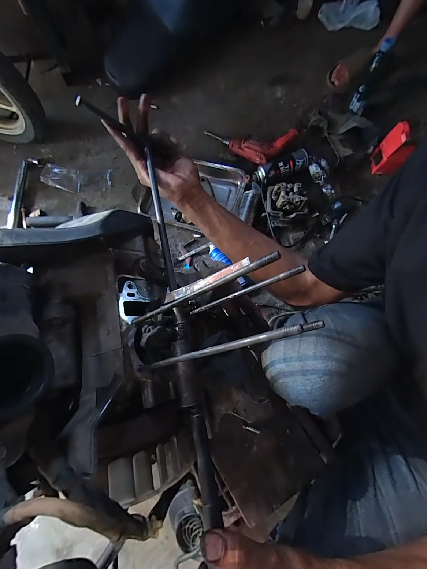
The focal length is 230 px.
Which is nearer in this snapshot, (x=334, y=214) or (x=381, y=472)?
(x=381, y=472)

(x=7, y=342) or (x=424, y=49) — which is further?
(x=424, y=49)

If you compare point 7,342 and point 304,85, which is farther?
point 304,85

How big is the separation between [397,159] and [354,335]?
778 mm

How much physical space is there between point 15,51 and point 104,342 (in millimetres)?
1611

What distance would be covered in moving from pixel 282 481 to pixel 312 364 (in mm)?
253

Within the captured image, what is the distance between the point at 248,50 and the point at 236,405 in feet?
4.375

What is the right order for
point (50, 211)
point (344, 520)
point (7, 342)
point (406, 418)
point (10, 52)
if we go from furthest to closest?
point (10, 52) → point (50, 211) → point (406, 418) → point (344, 520) → point (7, 342)

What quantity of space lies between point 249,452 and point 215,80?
1.259 meters

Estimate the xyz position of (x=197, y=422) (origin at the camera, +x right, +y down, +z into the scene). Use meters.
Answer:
(-0.016, 0.138, 0.228)

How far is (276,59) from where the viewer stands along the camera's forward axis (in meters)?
0.970

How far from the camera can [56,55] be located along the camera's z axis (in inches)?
40.77

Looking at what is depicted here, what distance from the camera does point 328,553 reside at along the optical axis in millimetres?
250

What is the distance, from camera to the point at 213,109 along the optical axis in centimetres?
92.8

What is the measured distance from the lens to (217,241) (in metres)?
0.375

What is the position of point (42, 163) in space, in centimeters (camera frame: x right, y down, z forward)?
(-68.1, -48.1, 90.7)

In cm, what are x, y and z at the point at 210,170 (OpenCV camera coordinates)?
(-1.0, -41.1, 81.6)

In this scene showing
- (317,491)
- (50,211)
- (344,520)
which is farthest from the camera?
(50,211)

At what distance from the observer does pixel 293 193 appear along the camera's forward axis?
0.697 meters

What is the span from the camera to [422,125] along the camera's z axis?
829 mm

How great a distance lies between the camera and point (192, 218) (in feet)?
1.199

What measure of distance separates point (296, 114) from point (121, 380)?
3.613 ft

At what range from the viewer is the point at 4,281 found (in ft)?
0.630
